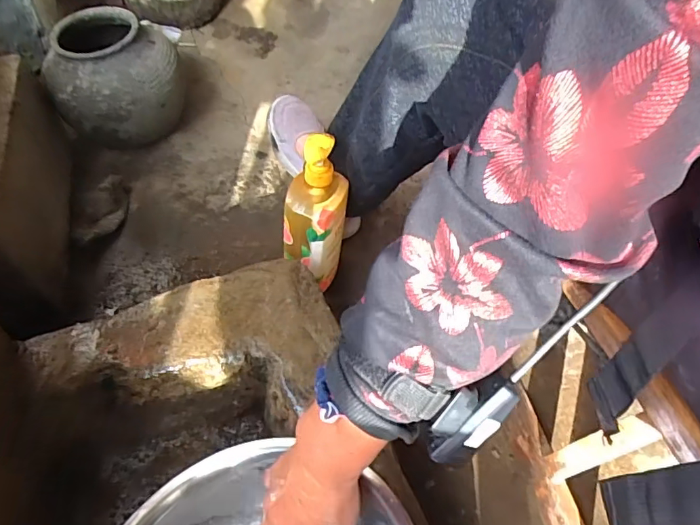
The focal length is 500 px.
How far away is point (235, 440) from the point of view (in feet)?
1.960

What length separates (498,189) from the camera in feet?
0.756

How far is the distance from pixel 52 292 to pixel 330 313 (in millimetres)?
385

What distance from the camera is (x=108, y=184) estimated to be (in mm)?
821

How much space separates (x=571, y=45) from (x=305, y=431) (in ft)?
0.930

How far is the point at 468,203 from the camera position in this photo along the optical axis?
0.238 meters

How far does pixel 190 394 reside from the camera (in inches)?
21.56

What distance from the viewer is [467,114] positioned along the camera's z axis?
0.406 m

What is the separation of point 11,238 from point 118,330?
203 mm

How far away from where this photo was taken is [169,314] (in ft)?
1.830

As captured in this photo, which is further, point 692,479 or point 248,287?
point 248,287

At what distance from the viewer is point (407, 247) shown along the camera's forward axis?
267mm

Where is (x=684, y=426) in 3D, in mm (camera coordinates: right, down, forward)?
(224, 110, 338)

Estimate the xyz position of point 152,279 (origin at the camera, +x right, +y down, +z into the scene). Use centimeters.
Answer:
(-30.2, 2.6, 75.2)

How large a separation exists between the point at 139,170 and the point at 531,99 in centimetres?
82.8

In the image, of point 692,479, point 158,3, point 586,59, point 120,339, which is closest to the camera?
point 586,59

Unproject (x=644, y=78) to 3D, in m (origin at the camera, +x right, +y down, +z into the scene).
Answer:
(0.097, -0.061, 0.164)

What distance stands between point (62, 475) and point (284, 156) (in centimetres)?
53.0

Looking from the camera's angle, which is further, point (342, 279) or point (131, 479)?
point (342, 279)

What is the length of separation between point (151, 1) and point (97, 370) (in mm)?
932

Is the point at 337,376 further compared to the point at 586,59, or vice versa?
the point at 337,376

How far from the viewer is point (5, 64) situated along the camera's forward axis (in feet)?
2.527

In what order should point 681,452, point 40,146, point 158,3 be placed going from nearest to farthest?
point 681,452
point 40,146
point 158,3
